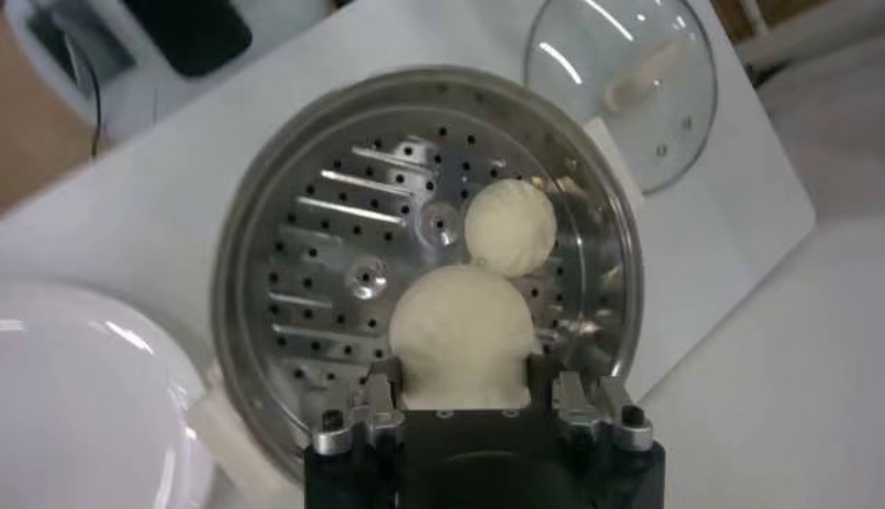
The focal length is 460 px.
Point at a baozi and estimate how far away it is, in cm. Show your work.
Position in the image: (509, 226)
Edge pixels: (465, 228), (556, 228)
Size in the image = 556 − 465 = 91 px
Real size ≈ 7.0 cm
Distance from the camera = focal length × real size ÷ size in the image = 460 × 7.0 ÷ 91 = 35.4 cm
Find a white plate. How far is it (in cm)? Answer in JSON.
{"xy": [82, 400], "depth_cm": 42.6}
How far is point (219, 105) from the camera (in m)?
0.465
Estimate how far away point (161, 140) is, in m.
0.449
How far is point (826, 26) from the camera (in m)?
1.009
